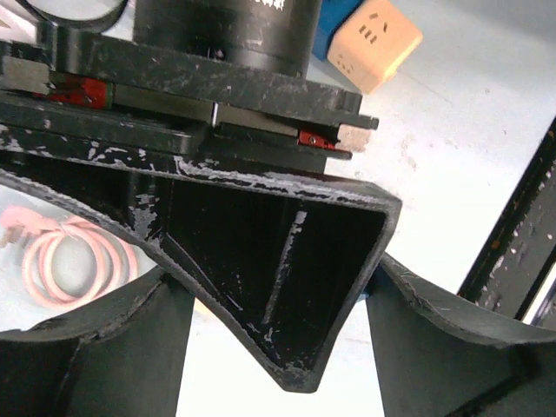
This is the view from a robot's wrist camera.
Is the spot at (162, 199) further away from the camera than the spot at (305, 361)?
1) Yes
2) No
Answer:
2)
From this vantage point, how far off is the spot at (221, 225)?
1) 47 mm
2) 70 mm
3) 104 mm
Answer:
3)
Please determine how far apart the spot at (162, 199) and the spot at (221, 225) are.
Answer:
18 mm
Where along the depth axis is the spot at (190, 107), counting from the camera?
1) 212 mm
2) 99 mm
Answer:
2)
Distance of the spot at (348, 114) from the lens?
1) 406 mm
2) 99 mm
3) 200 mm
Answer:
2)
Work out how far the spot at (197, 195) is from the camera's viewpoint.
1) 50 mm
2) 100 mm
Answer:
2)
